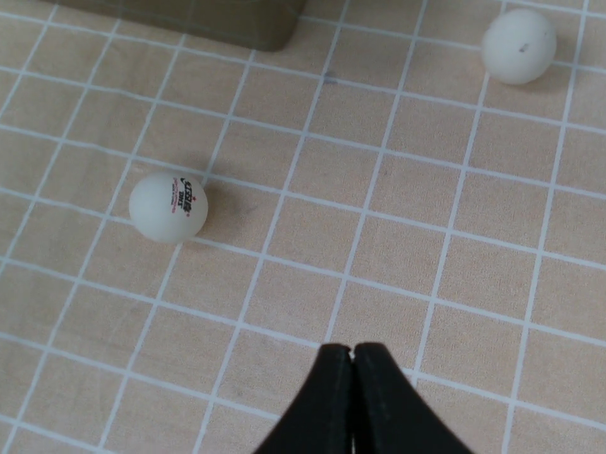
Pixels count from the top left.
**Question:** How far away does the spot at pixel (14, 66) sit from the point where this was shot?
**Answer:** 38.3 cm

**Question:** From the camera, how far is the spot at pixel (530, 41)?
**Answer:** 29.7 cm

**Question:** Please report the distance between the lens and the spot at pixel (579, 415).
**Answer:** 26.7 cm

